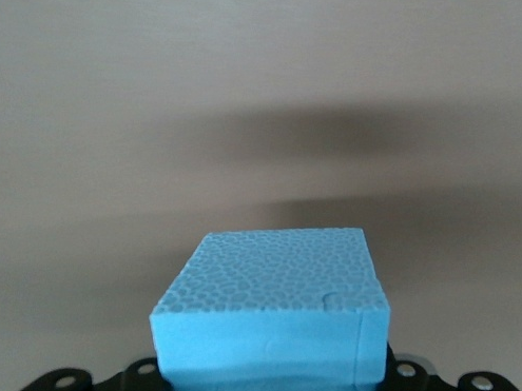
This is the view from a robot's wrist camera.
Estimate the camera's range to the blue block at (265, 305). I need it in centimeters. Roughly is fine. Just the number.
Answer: 10
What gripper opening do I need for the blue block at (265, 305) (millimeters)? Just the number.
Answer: 58
